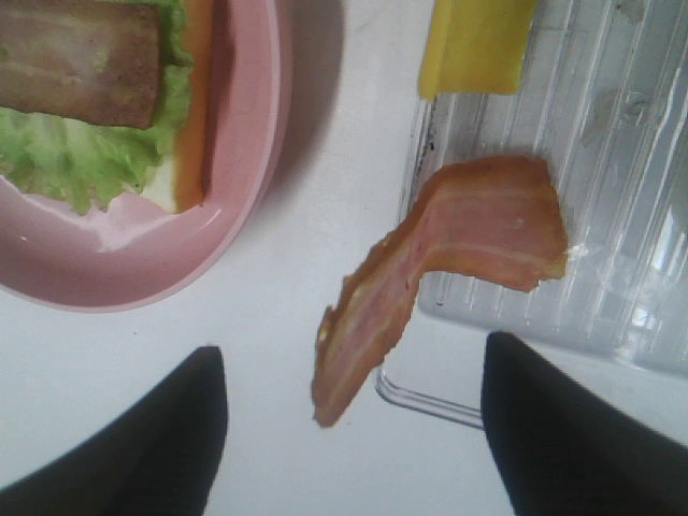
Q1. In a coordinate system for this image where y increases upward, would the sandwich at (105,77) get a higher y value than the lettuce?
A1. Yes

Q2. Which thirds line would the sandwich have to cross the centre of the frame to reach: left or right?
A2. Right

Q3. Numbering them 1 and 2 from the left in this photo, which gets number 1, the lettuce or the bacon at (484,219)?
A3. The lettuce

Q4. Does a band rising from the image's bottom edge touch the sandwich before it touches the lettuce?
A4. No

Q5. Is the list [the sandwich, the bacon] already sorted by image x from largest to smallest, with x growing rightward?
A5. No

